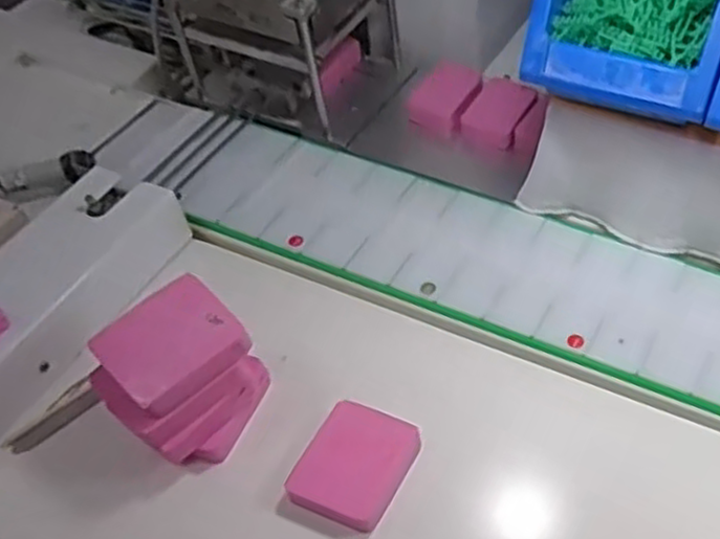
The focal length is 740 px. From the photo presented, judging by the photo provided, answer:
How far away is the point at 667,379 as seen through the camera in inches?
18.02

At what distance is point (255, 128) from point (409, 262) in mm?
207

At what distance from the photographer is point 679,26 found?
1.547 ft

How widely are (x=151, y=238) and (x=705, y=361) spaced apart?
399mm

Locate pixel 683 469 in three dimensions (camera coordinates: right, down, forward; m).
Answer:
(0.320, 0.195, 0.668)

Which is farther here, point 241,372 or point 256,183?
point 256,183

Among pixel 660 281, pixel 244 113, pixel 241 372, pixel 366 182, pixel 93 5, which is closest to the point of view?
pixel 241 372

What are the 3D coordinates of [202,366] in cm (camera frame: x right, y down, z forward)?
(-8.4, 5.8, 44.0)

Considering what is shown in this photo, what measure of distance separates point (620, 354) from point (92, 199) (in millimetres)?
392

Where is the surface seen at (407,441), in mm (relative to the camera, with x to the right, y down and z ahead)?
(30, 105, 444)

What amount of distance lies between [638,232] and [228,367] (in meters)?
0.30

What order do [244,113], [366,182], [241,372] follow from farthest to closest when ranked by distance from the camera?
[244,113]
[366,182]
[241,372]

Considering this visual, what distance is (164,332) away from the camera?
451 mm

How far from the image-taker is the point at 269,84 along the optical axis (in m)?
0.72

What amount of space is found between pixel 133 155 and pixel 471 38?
31.8 centimetres

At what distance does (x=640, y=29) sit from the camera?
474mm

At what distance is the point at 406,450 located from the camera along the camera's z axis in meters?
0.45

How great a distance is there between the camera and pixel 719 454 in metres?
0.66

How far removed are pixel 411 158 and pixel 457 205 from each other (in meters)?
0.25

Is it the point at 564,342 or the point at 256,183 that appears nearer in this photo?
the point at 564,342

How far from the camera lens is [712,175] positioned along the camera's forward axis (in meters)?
0.49

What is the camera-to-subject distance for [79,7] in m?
0.87
